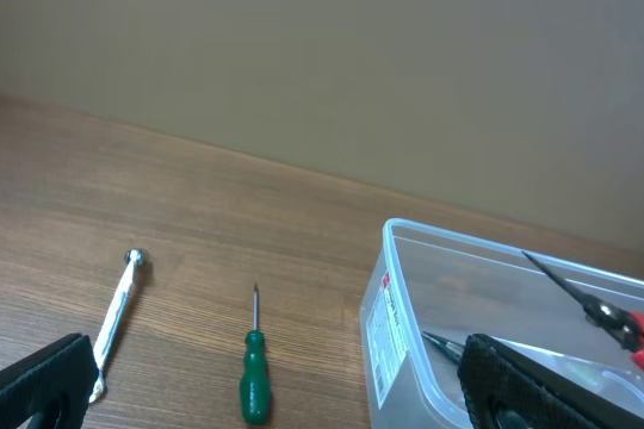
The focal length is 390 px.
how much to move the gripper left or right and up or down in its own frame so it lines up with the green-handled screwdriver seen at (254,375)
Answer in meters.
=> left 0.018 m; down 0.144 m
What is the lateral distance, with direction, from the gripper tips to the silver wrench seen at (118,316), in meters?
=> left 0.122 m
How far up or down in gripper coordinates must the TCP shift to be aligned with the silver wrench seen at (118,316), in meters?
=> down 0.123 m
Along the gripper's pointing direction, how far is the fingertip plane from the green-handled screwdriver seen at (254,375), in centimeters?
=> approx. 11.9 cm
